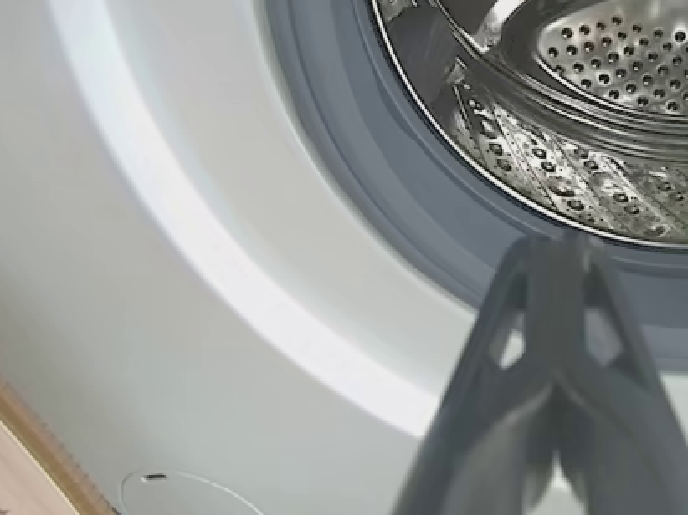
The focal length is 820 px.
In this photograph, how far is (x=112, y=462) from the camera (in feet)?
1.846

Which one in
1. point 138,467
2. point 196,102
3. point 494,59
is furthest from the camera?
point 494,59

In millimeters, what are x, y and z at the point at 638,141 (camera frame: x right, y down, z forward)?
(265, -106, 721)

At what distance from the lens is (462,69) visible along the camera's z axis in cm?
72.3

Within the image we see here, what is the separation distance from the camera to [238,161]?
40.5cm

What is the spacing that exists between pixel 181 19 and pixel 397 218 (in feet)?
0.405

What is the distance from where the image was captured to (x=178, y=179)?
0.417m

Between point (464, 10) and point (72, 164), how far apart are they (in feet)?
1.389

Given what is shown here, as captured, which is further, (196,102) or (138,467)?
(138,467)

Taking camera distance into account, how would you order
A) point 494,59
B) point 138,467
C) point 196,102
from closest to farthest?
point 196,102 → point 138,467 → point 494,59

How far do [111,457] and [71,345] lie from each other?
9.4 centimetres

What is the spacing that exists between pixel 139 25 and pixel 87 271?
138 millimetres

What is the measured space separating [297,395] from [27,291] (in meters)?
0.149

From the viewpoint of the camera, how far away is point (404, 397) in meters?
0.449

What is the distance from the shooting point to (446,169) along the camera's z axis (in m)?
0.428

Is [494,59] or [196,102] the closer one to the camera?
[196,102]

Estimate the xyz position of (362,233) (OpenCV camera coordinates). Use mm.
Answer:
(9, -11, 406)

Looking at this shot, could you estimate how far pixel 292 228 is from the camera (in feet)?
1.371

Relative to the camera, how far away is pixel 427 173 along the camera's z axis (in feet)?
1.351

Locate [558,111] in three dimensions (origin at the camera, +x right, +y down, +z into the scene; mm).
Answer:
(192, -134, 736)

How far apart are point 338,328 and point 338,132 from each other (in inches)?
4.59

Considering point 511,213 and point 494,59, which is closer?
point 511,213

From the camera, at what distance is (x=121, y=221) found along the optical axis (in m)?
0.426
